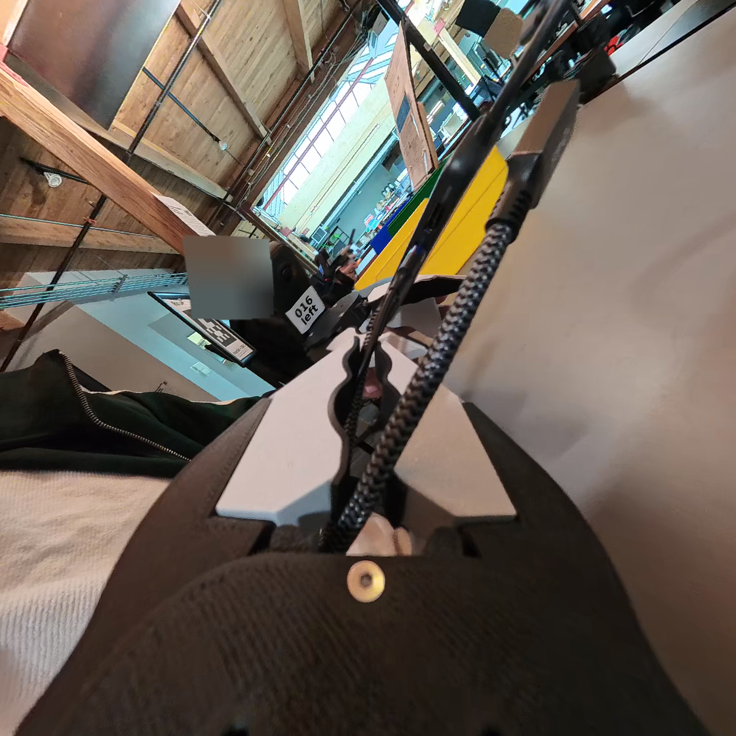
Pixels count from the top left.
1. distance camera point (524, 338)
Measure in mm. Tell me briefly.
The estimated depth of point (524, 338) from the camera is 259 mm.
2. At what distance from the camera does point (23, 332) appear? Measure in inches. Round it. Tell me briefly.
The depth of point (23, 332) is 135 in.
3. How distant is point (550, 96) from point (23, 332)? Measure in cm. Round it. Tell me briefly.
The vector from point (23, 332) to point (550, 96) has a length of 513 cm.
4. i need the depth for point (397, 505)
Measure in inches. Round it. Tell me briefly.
Measured from the camera, point (397, 505) is 3 in away.
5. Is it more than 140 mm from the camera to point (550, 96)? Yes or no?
No
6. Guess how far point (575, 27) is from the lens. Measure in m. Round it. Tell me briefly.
The range from the camera to point (575, 27) is 1.66 m.
